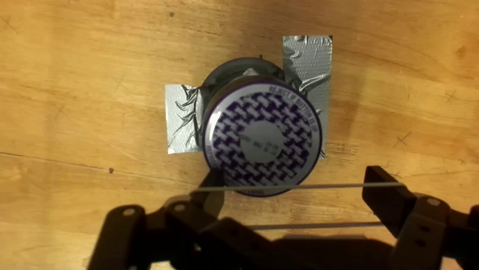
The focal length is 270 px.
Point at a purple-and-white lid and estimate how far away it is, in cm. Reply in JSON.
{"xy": [262, 131], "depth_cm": 13.8}
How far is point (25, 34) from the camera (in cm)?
25.4
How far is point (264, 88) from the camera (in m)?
0.133
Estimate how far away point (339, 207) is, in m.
0.302
